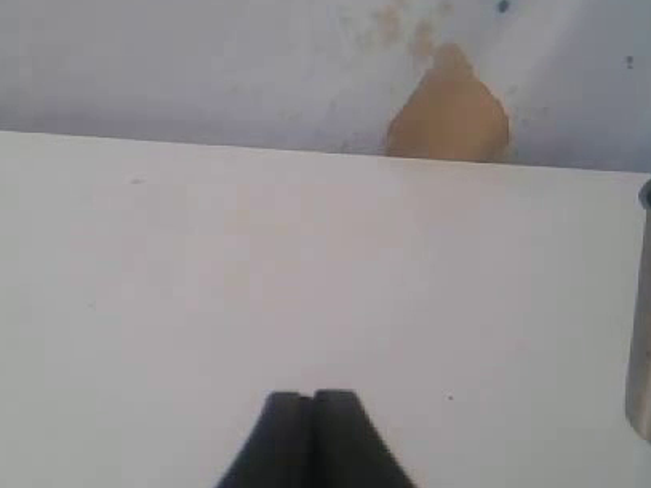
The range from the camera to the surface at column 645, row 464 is 370 mm.
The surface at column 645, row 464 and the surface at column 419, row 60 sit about 418 mm from each other.
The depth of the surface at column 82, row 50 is 706 mm.
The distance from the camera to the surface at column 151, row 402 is 390 mm.
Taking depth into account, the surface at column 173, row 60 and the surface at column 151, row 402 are 402 mm apart.
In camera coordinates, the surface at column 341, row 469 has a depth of 92 mm.
